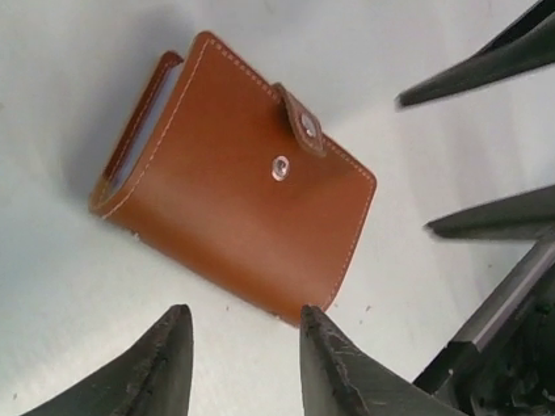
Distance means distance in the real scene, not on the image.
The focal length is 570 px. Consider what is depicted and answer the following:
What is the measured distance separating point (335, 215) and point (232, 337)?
0.066 m

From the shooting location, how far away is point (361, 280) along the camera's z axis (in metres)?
0.289

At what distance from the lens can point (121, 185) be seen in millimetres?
177

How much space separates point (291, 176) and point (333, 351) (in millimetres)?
117

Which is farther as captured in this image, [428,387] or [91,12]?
[428,387]

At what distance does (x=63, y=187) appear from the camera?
189 mm

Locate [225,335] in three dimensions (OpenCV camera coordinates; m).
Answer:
(-0.022, 0.053, 0.228)

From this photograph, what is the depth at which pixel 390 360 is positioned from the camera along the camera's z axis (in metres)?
0.300

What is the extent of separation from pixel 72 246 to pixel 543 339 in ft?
1.053

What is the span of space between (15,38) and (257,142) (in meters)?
0.087

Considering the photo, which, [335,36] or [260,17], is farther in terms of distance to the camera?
[335,36]

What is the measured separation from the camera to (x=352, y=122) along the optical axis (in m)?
0.297

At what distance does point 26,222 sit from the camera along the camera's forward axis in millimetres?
179

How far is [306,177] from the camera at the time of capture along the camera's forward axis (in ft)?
0.730

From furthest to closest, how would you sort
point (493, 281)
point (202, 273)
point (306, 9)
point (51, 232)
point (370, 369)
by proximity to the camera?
point (493, 281), point (306, 9), point (202, 273), point (51, 232), point (370, 369)

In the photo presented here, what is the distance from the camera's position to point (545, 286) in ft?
1.356

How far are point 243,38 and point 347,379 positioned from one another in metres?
0.191

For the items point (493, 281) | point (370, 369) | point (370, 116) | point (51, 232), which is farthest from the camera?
point (493, 281)

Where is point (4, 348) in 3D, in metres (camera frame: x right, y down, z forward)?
(-0.086, 0.044, 0.169)

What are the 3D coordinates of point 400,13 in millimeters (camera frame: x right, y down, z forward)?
(70, -111, 336)

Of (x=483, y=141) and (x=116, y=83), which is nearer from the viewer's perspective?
(x=116, y=83)

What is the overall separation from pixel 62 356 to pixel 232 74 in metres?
0.112

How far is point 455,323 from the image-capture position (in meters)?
0.348
